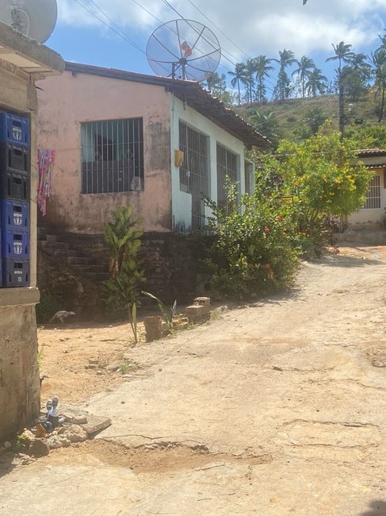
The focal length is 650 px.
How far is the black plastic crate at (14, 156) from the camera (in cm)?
502.3
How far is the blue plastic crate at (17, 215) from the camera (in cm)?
504.3
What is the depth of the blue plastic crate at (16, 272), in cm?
509.0
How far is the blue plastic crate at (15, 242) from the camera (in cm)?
505.7
